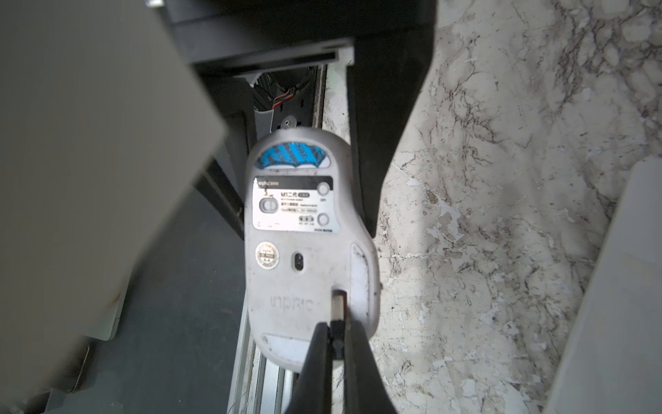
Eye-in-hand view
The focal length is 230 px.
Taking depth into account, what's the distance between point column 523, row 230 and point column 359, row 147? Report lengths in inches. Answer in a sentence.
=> From point column 523, row 230 to point column 359, row 147 it is 9.6 in.
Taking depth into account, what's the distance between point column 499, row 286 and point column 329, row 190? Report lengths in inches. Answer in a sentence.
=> From point column 499, row 286 to point column 329, row 190 it is 8.9 in.
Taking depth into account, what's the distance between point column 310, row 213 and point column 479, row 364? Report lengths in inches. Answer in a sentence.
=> From point column 310, row 213 to point column 479, row 364 it is 9.2 in.
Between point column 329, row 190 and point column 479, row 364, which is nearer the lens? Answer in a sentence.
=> Looking at point column 479, row 364 and point column 329, row 190, what sits nearer the lens is point column 329, row 190.
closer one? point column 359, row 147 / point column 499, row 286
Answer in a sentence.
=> Of point column 359, row 147 and point column 499, row 286, nearest the camera position is point column 359, row 147.
